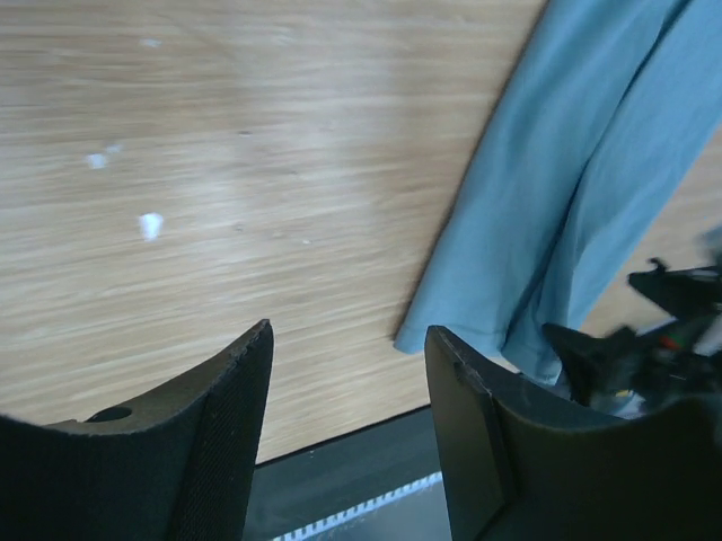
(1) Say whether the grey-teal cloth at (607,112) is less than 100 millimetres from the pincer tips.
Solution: No
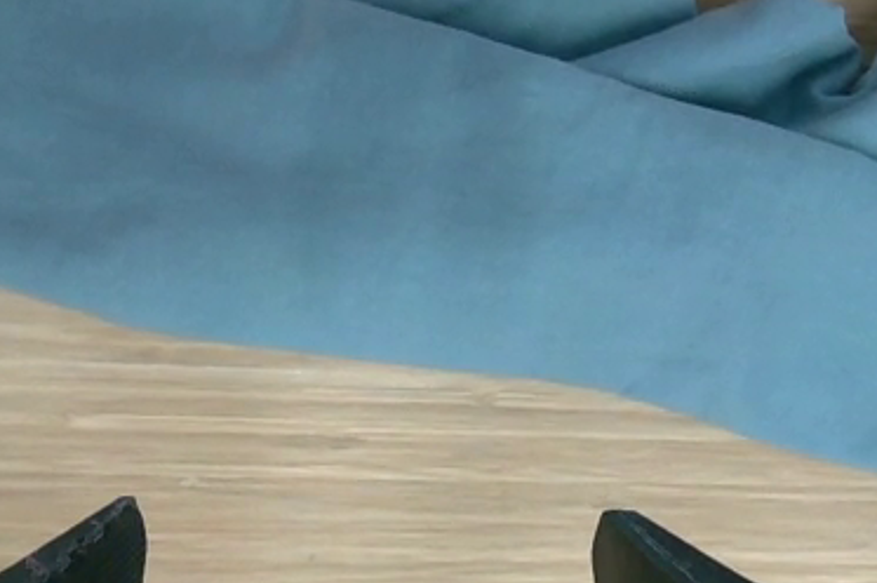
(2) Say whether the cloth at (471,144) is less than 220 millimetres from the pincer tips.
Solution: Yes
